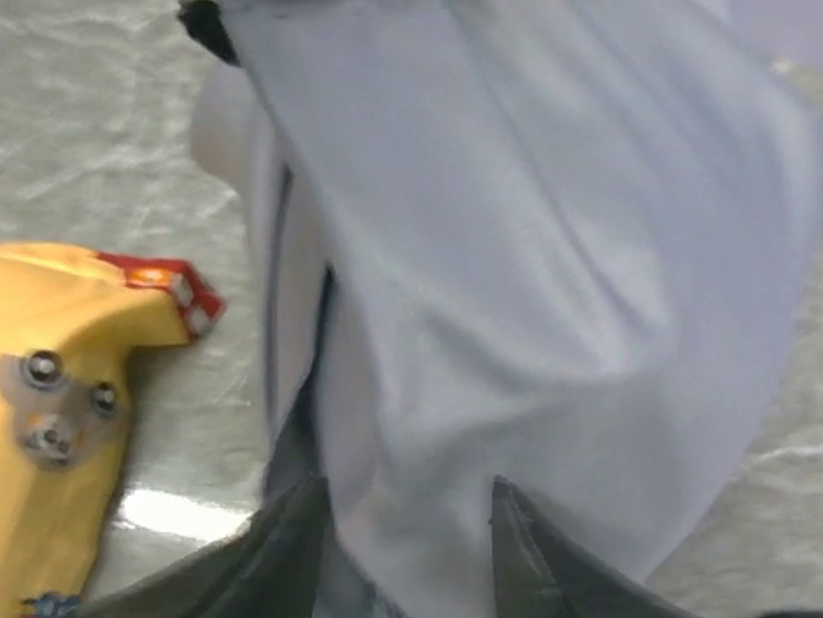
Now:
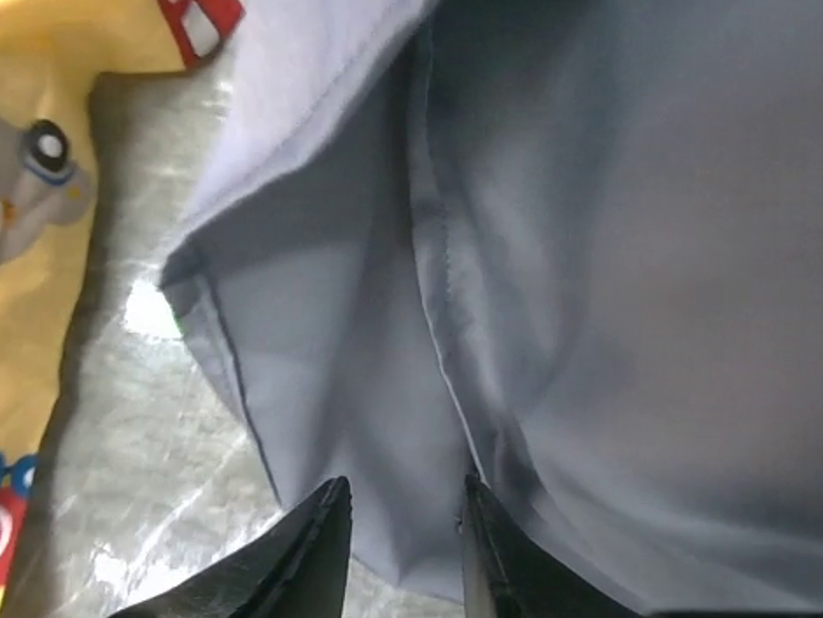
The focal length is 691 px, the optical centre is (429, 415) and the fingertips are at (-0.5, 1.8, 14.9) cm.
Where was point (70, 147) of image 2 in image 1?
[118, 395]
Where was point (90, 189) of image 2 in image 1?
[125, 419]
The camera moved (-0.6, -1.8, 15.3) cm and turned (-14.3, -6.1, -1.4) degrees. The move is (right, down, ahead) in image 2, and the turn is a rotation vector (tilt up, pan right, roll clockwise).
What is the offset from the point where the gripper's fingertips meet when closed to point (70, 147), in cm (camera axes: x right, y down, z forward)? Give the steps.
In image 1: (118, 395)
Lens distortion: small
With the camera's turn undone = (118, 395) rotated by (14.3, 6.1, 1.4) degrees = (195, 215)
Disparity in x = 195 - 70 = 125 px
Pixels from centre = 195 - 429 = -234 px
Depth = (focal length * move right - pixels from centre * move ahead) / disparity = (691 * (-0.6) - (-234) * 15.3) / 125 = (-414.6 - (-3580.2)) / 125 = 3165.6 / 125 = 25.3 cm
Right of the camera: about -13.3 cm
Down from the camera: about -9.9 cm
Offset = (right, down, depth) - fingertips = (-13.3, -9.9, 25.3) - (-0.5, 1.8, 14.9) = (-12.8, -11.7, 10.4) cm
Between the fingers? no
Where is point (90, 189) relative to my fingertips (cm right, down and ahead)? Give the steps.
In image 1: (125, 419)
Lens distortion: small
With the camera's turn undone = (125, 419) rotated by (14.3, 6.1, 1.4) degrees = (204, 240)
Disparity in x = 204 - 90 = 114 px
Pixels from centre = 204 - 429 = -225 px
Depth = (focal length * move right - pixels from centre * move ahead) / disparity = (691 * (-0.6) - (-225) * 15.3) / 114 = (-414.6 - (-3442.5)) / 114 = 3027.9 / 114 = 26.6 cm
Right of the camera = (x - centre x) * depth / focal length = (90 - 429) * 26.6 / 691 = -13.0 cm
Down from the camera = (y - centre y) * depth / focal length = (189 - 415) * 26.6 / 691 = -8.7 cm
Offset = (right, down, depth) - fingertips = (-13.0, -8.7, 26.6) - (-0.5, 1.8, 14.9) = (-12.5, -10.5, 11.7) cm
Between the fingers? no
